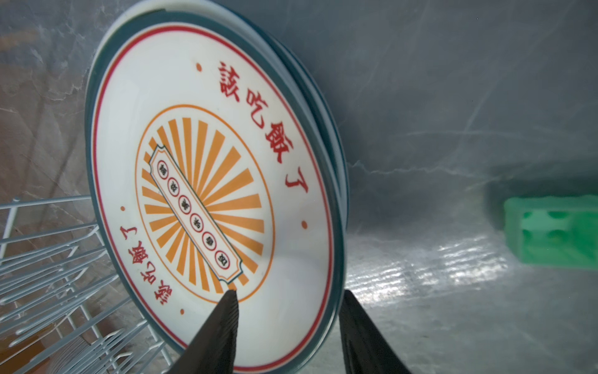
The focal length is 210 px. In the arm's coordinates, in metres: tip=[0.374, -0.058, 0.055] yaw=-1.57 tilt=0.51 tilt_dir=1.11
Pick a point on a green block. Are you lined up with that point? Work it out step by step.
Green block: at (534, 239)
Spot straight below the gripper: (294, 293)
Error right in the image ≈ 0.086 m
Error up in the image ≈ 0.033 m
Image right, in the arm's axes = (cos(yaw), sin(yaw)) = (cos(-1.57), sin(-1.57)) = (0.001, -1.000)
Image up, in the arm's axes = (-sin(yaw), cos(yaw)) = (1.000, 0.001)
Move = error right × image right + error up × image up = 0.086 × (0.001, -1.000) + 0.033 × (1.000, 0.001) = (0.033, -0.086) m
Target = tip + move = (0.374, -0.058) + (0.033, -0.086) = (0.407, -0.144) m
Distance to move = √(0.033² + (-0.086)²) = 0.092 m
Lined up (within 0.02 m)? 0.092 ≥ 0.02, so no
